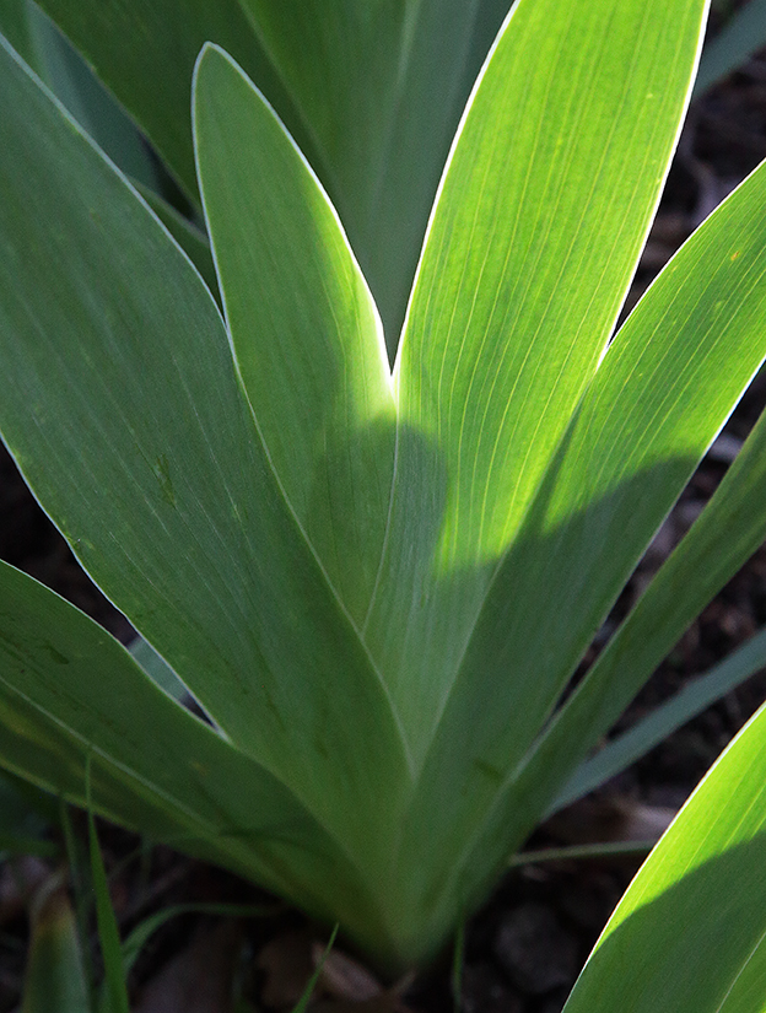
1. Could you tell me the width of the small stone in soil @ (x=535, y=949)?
Approx. 2.2 centimeters
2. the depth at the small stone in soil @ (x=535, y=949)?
Approx. 40.1 centimeters
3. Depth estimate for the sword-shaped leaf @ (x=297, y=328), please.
Approx. 26.3 centimeters
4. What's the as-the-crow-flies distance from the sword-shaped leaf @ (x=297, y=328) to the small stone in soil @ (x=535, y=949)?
Approx. 22.5 centimeters
